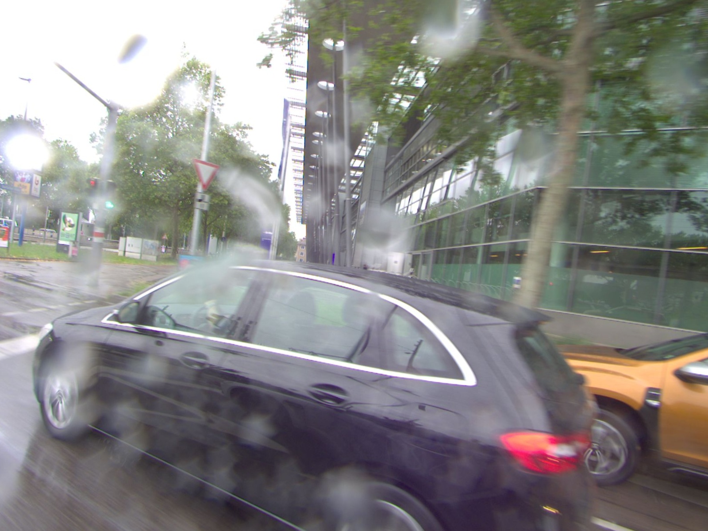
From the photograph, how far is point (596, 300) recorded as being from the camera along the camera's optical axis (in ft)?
52.1

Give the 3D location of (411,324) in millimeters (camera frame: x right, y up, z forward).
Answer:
(287, -286, 2212)

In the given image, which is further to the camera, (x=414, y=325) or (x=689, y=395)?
(x=689, y=395)

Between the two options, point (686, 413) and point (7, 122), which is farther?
point (7, 122)

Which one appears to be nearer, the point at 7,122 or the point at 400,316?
the point at 400,316

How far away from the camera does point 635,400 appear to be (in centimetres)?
385

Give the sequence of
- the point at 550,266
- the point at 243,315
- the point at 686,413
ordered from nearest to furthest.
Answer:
the point at 243,315 → the point at 686,413 → the point at 550,266

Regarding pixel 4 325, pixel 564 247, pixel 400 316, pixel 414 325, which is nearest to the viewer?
pixel 414 325

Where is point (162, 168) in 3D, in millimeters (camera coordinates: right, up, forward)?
(-14945, 7295, 33676)

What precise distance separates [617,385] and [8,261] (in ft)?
69.1

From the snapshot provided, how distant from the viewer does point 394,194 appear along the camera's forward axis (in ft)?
146

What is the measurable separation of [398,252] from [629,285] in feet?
73.9

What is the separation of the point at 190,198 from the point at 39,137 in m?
44.6

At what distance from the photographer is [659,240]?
598 inches

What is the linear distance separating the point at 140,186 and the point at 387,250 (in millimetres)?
23188

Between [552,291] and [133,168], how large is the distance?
32758mm

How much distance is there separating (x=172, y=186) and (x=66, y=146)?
59622mm

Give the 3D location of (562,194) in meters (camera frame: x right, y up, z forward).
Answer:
(3.67, 1.20, 7.91)

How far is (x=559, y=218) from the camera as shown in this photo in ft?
26.3

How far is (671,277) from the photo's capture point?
14943 mm

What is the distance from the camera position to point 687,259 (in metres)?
14.8

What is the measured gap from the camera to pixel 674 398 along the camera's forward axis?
12.2ft

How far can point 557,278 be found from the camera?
1653cm
